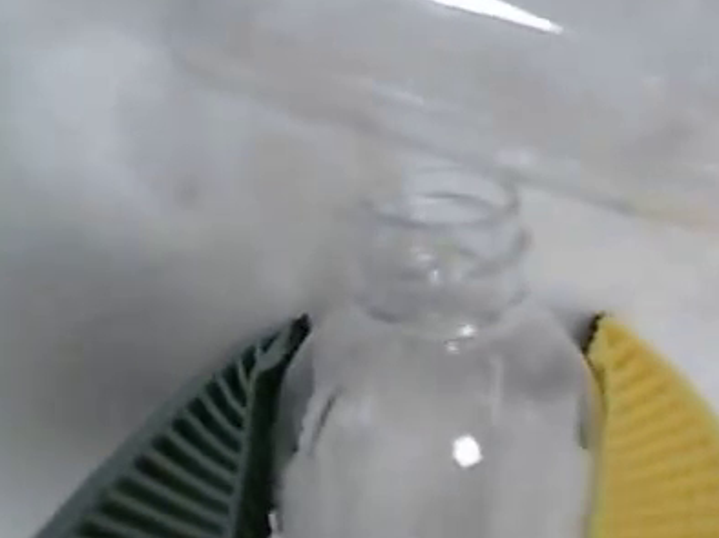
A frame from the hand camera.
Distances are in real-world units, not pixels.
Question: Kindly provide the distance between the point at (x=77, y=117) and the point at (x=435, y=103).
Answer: 4.9 cm

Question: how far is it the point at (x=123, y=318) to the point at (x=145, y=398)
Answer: 1.4 cm

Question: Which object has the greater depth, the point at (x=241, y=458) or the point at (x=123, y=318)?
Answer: The point at (x=123, y=318)

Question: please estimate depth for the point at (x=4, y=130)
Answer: 11.5 cm

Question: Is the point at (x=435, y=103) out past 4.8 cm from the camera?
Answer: Yep

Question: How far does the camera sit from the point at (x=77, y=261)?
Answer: 12.2 cm

